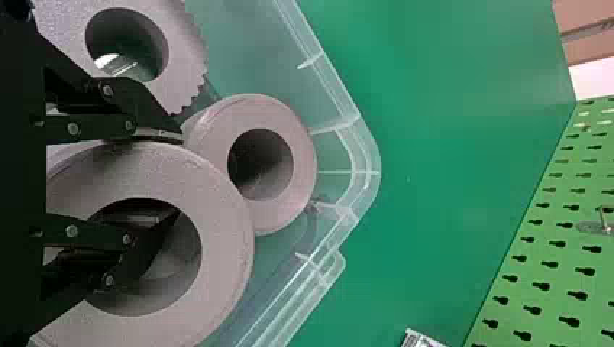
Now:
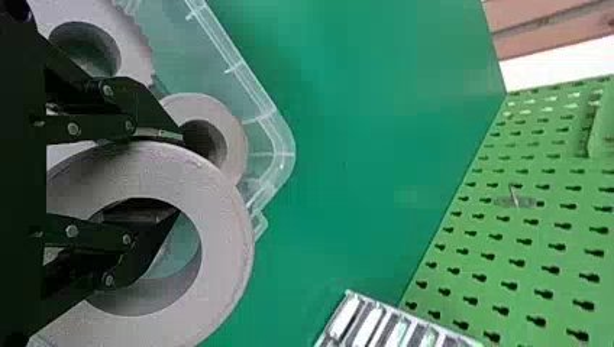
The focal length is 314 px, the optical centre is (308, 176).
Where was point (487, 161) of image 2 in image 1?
[561, 178]
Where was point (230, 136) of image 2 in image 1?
[298, 149]
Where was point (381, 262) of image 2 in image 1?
[445, 295]
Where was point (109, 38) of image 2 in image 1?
[155, 27]
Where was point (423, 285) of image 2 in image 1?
[493, 324]
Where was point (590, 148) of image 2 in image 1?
out of view
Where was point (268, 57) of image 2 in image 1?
hidden
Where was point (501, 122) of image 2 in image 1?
[574, 134]
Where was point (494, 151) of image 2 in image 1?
[569, 167]
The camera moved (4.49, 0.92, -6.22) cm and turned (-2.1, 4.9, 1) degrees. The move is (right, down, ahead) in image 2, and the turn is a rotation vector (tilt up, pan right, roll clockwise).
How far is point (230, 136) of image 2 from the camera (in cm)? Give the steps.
Match in image 1: (298, 149)
Lens distortion: small
Without the rotation = (298, 149) rotated by (2.1, -4.9, -1) degrees = (270, 138)
Parallax in x = 270 - 230 = 40 px
Pixels from centre = 270 - 308 = -38 px
Depth = (focal length · move right - pixels from centre · move ahead) / parallax = (314 · 4.49 - (-38) · (-6.22)) / 40 = (1409.86 - 236.36) / 40 = 1173.5 / 40 = 29.3 cm
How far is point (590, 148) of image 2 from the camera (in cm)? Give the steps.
Match in image 1: out of view, so can't triangulate
Depth ≈ 65.7 cm
